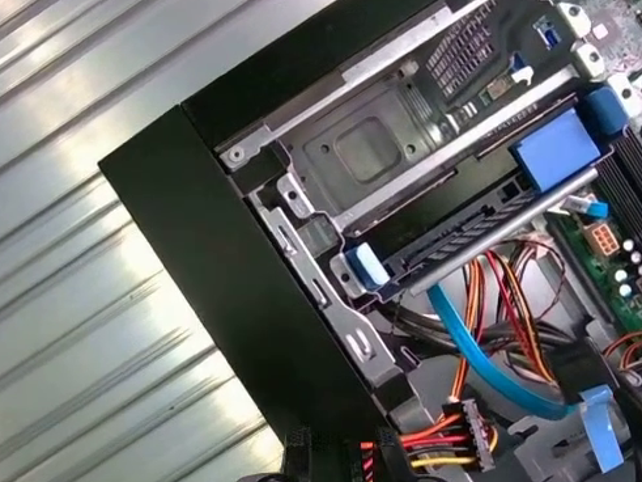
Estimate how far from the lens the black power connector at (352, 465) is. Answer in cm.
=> Roughly 17.2 centimetres.
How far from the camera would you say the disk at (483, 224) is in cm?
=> Roughly 20.3 centimetres.
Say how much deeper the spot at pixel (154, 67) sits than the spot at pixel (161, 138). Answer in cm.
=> Roughly 17.4 centimetres.
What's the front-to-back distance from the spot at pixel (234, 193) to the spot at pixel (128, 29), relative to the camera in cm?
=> Roughly 17.2 centimetres.
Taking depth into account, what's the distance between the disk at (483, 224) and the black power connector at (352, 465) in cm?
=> Roughly 10.2 centimetres.
